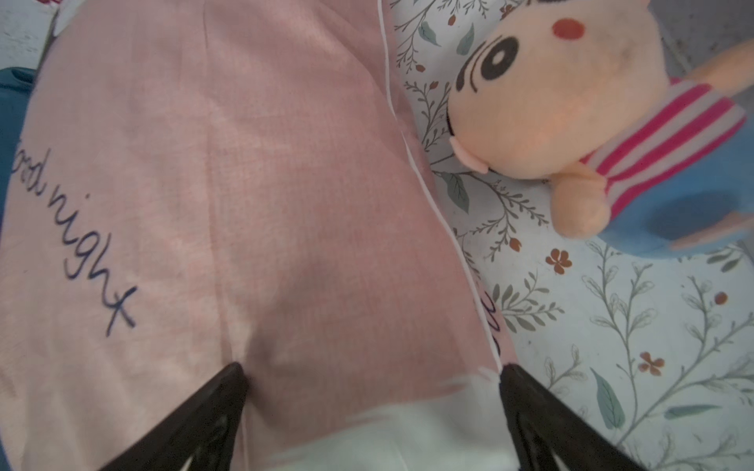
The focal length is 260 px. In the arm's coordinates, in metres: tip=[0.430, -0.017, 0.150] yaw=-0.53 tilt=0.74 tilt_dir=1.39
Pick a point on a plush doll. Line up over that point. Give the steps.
Plush doll: pixel (569, 108)
Where the gripper would land: (423, 332)
Gap right in the picture ≈ 0.089 m
Gap up in the picture ≈ 0.115 m
Picture right, in the arm's axes = (cos(yaw), sin(yaw)) = (cos(-0.53), sin(-0.53)) = (0.863, -0.506)
Picture up, in the arm's axes = (-sin(yaw), cos(yaw)) = (0.506, 0.863)
Move = gap right * picture right + gap up * picture up = 0.089 * (0.863, -0.506) + 0.115 * (0.506, 0.863) = (0.135, 0.054) m
New position = tip + move = (0.430, -0.017) + (0.135, 0.054) = (0.565, 0.037) m
Length of the move = sqrt(0.135^2 + 0.054^2) = 0.145 m
Already lined up (within 0.02 m)? 0.145 >= 0.02, so no
